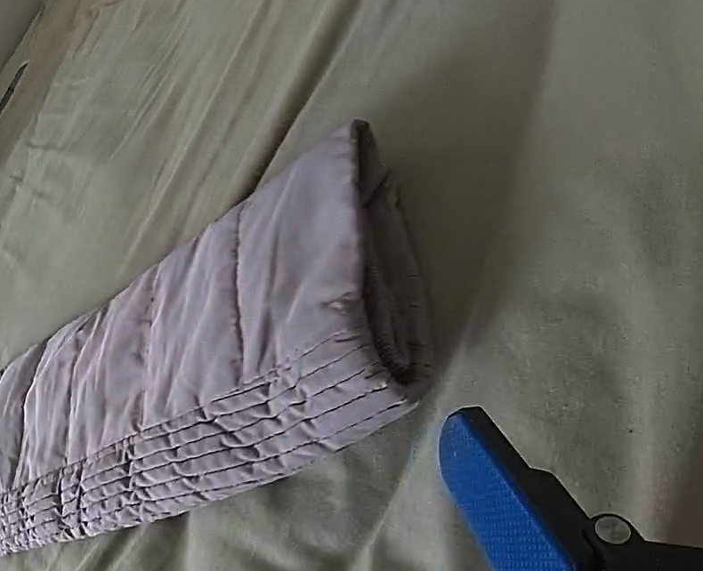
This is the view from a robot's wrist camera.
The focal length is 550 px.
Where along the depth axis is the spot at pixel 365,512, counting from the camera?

Approximately 196 mm.

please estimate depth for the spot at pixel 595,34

Around 212 mm.

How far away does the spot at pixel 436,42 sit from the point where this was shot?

Looks like 274 mm.

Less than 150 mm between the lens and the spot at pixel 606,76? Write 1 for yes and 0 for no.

0

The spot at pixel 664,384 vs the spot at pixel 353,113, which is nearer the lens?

The spot at pixel 664,384 is in front.

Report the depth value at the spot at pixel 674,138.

Close to 177 mm.

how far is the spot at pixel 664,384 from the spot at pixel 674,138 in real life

89 mm

